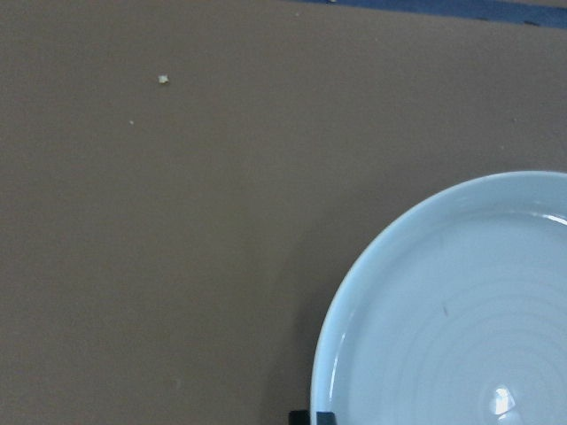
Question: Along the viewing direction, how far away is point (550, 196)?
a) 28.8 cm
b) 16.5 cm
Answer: b) 16.5 cm

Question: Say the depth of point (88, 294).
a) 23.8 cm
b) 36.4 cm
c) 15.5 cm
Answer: c) 15.5 cm

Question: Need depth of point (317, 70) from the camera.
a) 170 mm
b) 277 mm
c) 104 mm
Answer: a) 170 mm

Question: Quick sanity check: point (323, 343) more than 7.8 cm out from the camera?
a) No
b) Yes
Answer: b) Yes

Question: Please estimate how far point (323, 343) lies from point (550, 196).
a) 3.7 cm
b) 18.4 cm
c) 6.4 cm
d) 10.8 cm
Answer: d) 10.8 cm

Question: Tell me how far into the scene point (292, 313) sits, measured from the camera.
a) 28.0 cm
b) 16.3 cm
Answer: b) 16.3 cm

